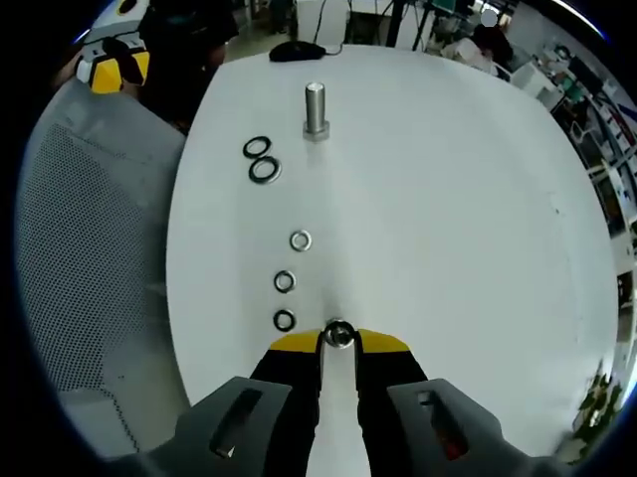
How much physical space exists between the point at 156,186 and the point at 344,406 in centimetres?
32.5

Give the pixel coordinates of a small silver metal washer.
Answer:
[338,335]

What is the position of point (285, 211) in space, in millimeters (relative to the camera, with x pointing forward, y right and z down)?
(196, -43, -25)

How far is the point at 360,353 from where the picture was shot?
0.271ft

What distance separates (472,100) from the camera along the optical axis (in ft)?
0.95

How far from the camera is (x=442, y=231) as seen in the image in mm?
194

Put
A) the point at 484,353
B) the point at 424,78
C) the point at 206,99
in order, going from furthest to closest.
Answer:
the point at 424,78 → the point at 206,99 → the point at 484,353

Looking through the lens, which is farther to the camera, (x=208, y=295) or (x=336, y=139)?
(x=336, y=139)

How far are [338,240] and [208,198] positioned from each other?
0.15m

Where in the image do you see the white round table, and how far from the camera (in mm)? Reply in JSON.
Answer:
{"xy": [447, 199], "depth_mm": 206}

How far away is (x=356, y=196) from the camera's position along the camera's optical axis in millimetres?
202

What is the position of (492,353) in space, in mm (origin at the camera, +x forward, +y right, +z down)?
(152, 178, 127)

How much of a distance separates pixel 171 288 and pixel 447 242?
288mm

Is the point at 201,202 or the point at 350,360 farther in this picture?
the point at 201,202

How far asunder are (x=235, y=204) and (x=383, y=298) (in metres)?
0.17

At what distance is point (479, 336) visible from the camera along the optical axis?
0.524ft

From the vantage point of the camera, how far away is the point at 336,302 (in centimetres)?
17.1

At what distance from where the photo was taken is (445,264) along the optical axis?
0.18m

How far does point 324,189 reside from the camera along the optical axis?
20.4 centimetres
